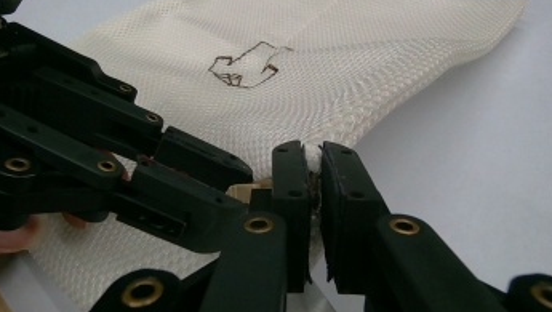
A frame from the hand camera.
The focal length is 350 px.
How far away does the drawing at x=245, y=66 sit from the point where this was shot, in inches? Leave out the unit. 11.1
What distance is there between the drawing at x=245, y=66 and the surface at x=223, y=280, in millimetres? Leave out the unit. 244
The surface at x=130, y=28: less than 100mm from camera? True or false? false
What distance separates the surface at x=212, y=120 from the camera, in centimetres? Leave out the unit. 23.3
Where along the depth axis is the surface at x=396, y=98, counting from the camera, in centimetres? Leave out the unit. 18.0
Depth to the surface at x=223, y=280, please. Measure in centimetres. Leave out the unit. 5.8
